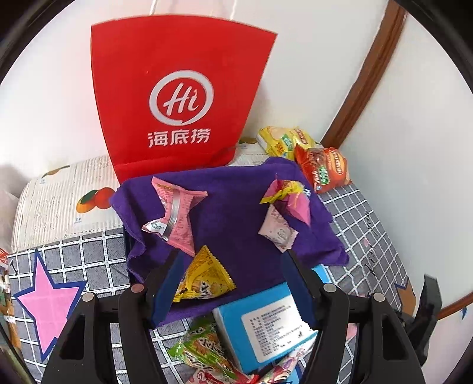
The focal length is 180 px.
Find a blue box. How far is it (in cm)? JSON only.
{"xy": [260, 327], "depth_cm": 16.1}
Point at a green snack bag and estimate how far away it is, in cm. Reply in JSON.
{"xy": [199, 348], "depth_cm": 13.1}
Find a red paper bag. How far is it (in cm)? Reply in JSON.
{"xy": [176, 81], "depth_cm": 17.5}
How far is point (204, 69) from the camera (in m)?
0.174
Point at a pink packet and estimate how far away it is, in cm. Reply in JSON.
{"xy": [173, 228], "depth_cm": 21.7}
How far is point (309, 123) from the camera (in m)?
0.525
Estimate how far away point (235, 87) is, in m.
0.213
